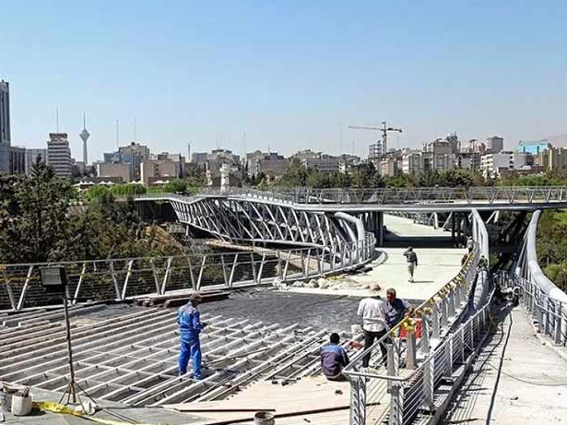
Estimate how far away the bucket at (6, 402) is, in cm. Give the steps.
Opposite edges: (7, 389), (4, 412)
Real size ~ 27.6 cm
Size in pixels = sqrt((7 - 4)**2 + (412 - 389)**2) = 23 px
Focal length ~ 720 px
Depth = focal length * real size / size in pixels = 720 * 27.6 / 23 = 864.0 cm
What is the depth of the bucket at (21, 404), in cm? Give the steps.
Opposite edges: (21, 394), (21, 416)
Real size ~ 24.7 cm
Size in pixels = 416 - 394 = 22 px
Depth = focal length * real size / size in pixels = 720 * 24.7 / 22 = 808.4 cm
